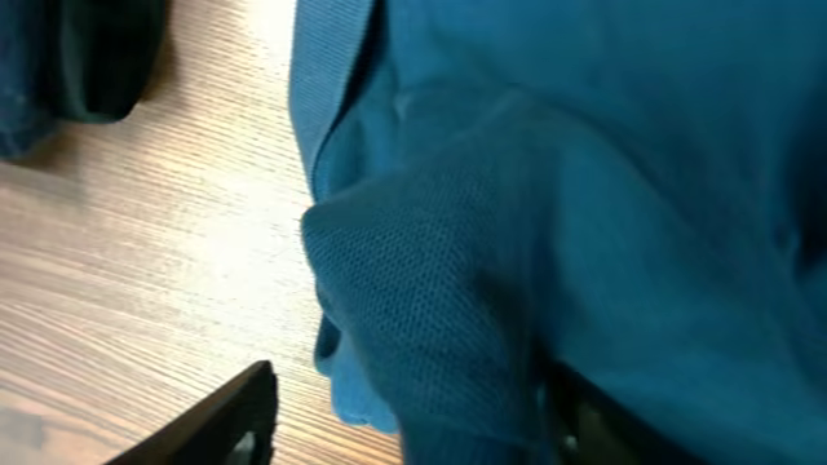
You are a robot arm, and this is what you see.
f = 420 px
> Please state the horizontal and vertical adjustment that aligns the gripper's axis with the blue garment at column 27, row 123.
15.0 cm left / 4.0 cm up.
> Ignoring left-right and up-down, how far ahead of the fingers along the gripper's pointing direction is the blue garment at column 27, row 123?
~9.3 cm.
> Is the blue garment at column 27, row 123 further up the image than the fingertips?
Yes.
